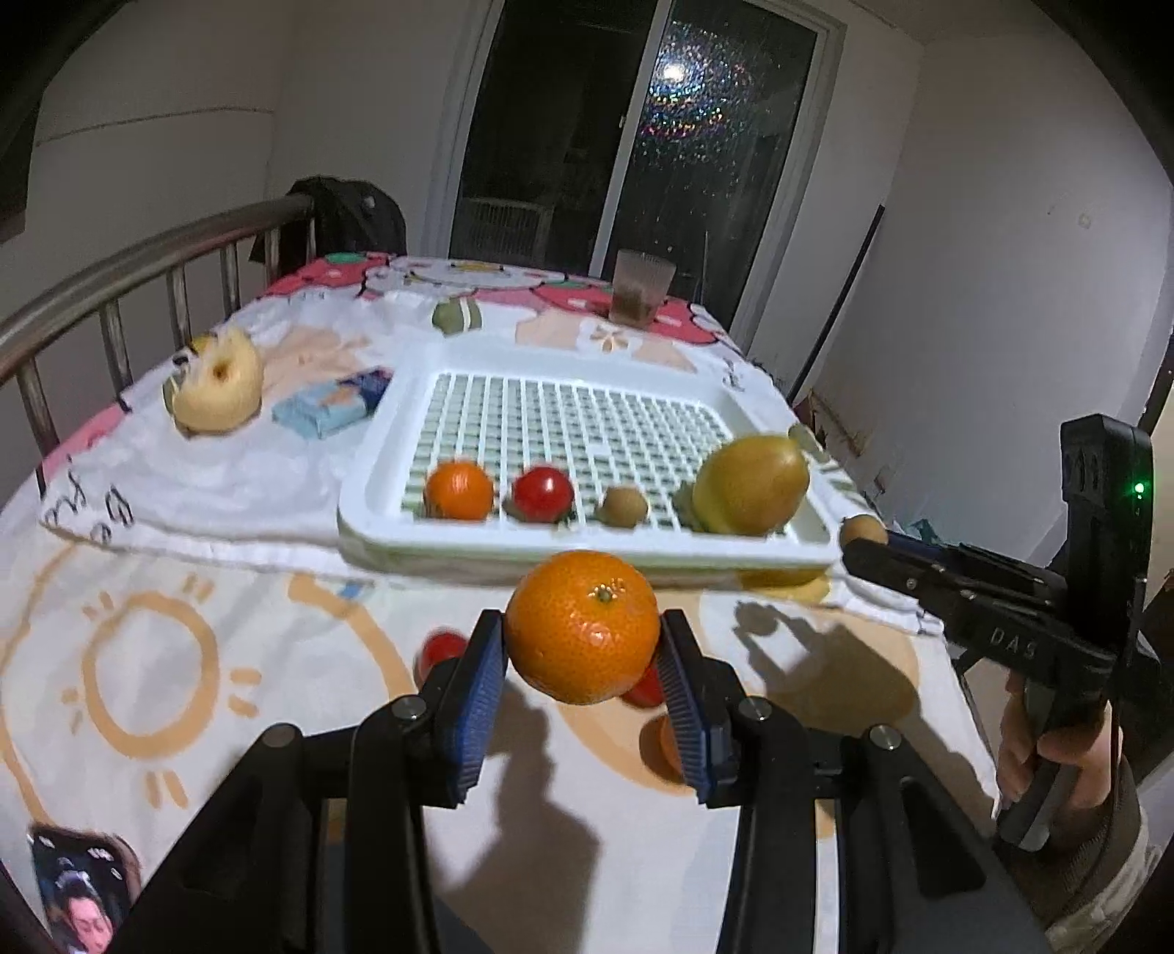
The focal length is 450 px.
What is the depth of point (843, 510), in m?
0.36
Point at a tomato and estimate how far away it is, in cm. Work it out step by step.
Position in the image: (541, 494)
Endpoints: (510, 494), (574, 494)
Apparent span = 574 − 510 = 64 px
Real span ≈ 3.6 cm
Distance from the camera = focal length × real span ÷ apparent span = 450 × 3.6 ÷ 64 = 25.3 cm
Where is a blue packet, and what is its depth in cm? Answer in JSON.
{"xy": [332, 404], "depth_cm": 29.6}
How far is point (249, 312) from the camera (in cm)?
46.3
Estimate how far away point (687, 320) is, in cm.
75.4
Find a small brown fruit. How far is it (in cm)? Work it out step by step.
Position in the image: (624, 507)
Endpoints: (601, 505), (647, 508)
Apparent span = √((647 − 601)² + (508 − 505)²) = 46 px
Real span ≈ 2.7 cm
Distance from the camera = focal length × real span ÷ apparent span = 450 × 2.7 ÷ 46 = 26.4 cm
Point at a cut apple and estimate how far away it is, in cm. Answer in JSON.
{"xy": [215, 380], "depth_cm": 24.5}
